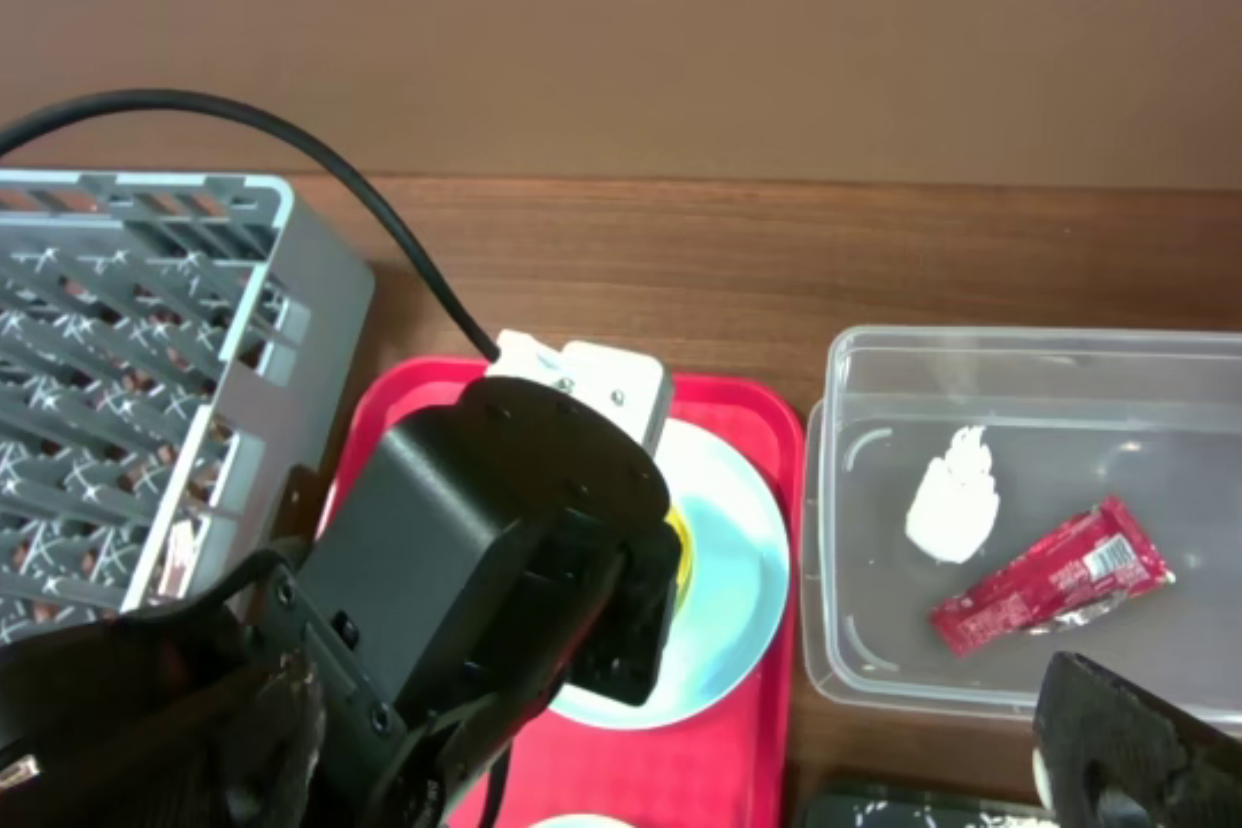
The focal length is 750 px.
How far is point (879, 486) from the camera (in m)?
0.460
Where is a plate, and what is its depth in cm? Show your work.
Pixel: (727, 617)
Opposite edges: (639, 727), (747, 463)
Size in the image = sqrt((747 - 639)**2 + (727 - 463)**2) = 285 px
Actual size ~ 16.4 cm
Depth = focal length * actual size / size in the image = 750 * 16.4 / 285 = 43.2 cm
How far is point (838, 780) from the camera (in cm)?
39.9
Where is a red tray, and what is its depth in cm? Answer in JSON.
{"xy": [688, 773], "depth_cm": 40.8}
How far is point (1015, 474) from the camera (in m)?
0.457
